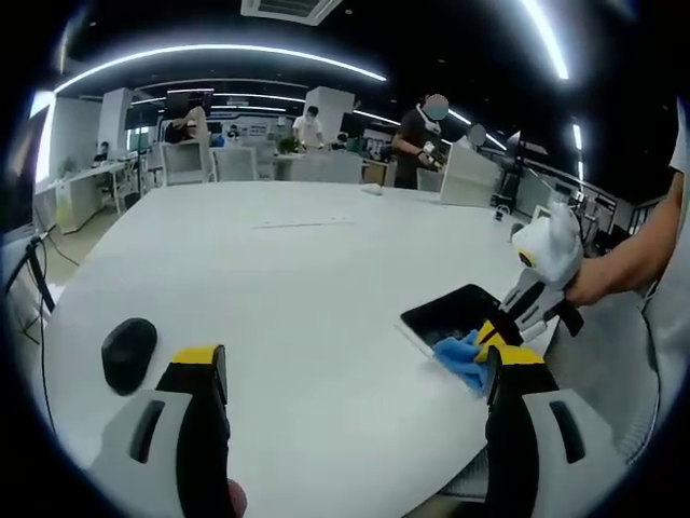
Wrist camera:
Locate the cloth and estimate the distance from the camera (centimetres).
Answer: 461,358, 23.4 centimetres
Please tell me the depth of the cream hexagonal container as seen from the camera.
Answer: I don't see the cream hexagonal container anywhere in the frame.
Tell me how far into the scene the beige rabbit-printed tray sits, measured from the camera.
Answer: I can't find the beige rabbit-printed tray in this picture.
